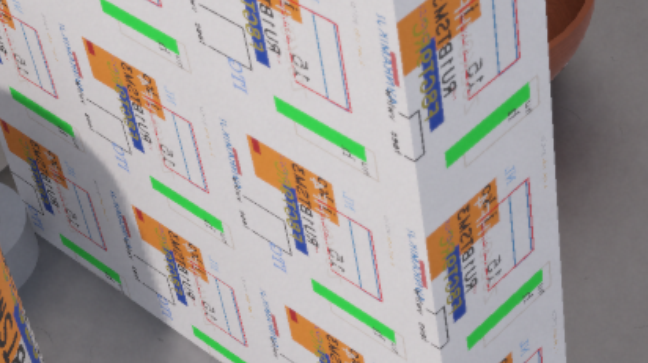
In camera coordinates, the spot at (170, 110) has a depth of 527 millimetres.
The spot at (551, 242) lies at roughly 513 millimetres from the camera.
The spot at (637, 189) lies at roughly 652 millimetres from the camera.
The depth of the spot at (266, 300) is 559 millimetres.
Measured from the camera, the spot at (408, 90) is 425 millimetres away.
Straight-line distance, the spot at (637, 189) to the spot at (170, 110): 207 millimetres.
